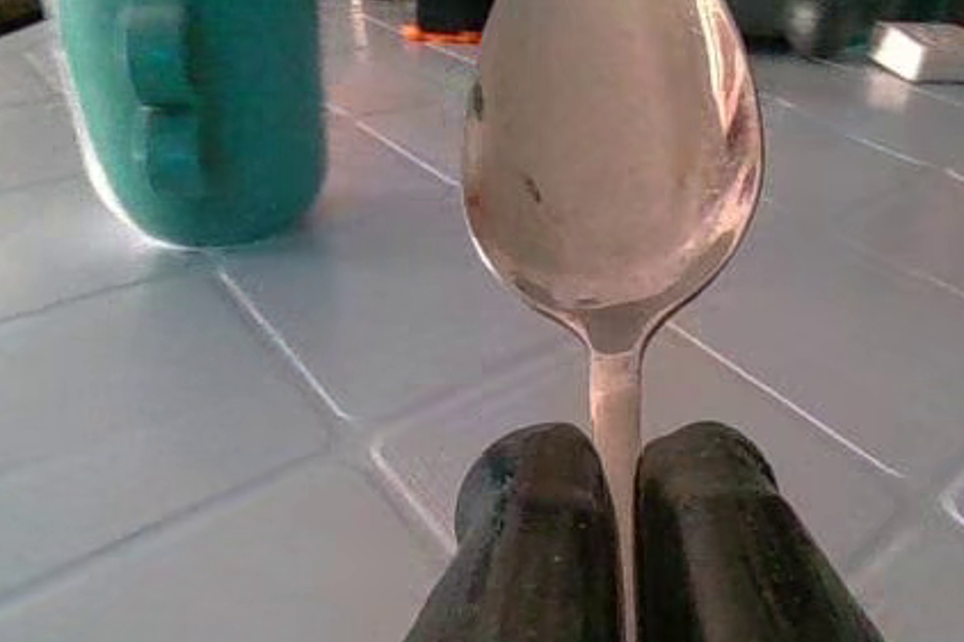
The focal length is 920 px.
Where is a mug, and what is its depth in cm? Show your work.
Pixel: (186, 10)
Opposite edges: (69, 83), (318, 70)
Apparent span = sqrt((318 - 69)^2 + (83 - 70)^2) = 249 px
Actual span ≈ 6.9 cm
Distance from the camera = focal length * actual span / apparent span = 920 * 6.9 / 249 = 25.5 cm
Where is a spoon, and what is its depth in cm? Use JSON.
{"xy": [613, 133], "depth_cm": 12.3}
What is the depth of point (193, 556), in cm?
18.2
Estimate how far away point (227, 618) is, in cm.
17.0
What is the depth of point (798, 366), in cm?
26.4
